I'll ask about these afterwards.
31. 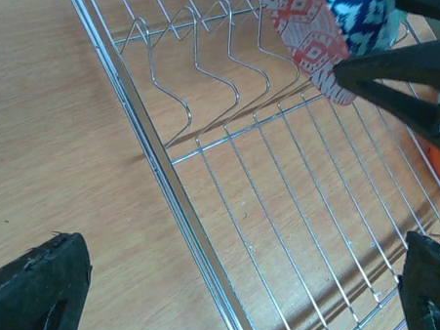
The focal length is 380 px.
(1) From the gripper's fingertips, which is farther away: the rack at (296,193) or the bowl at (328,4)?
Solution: the rack
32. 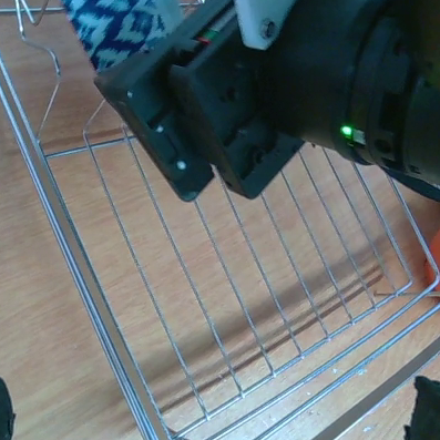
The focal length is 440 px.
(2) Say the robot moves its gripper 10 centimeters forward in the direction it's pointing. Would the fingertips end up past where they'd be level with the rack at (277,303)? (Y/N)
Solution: N
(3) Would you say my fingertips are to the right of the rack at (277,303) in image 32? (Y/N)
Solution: N
